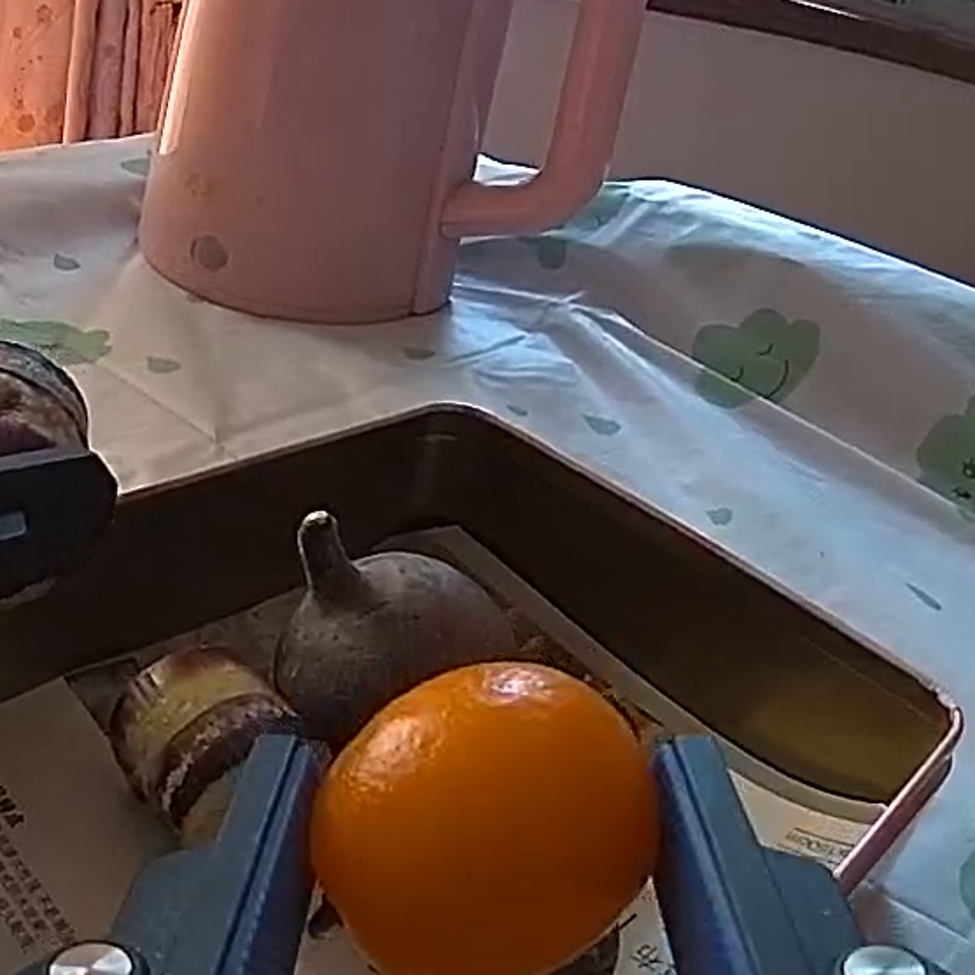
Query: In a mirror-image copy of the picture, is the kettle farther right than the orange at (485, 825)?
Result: yes
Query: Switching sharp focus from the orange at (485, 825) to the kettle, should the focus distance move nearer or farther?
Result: farther
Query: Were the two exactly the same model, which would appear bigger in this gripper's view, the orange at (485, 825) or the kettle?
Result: the orange
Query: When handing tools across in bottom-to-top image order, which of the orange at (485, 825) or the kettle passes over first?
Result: the orange
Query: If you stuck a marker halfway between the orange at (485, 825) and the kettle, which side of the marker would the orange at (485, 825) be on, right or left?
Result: right
